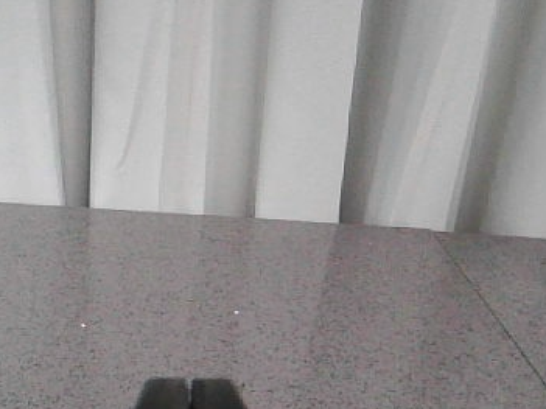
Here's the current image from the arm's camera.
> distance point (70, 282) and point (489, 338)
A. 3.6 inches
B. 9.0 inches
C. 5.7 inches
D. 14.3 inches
D
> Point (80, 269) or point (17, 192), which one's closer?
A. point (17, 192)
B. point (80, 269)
B
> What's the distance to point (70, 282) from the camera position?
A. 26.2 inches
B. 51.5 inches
A
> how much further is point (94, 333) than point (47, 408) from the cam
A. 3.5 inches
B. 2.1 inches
A
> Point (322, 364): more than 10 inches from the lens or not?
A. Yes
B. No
A
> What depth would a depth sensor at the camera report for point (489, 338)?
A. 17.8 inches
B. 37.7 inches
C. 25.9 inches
C
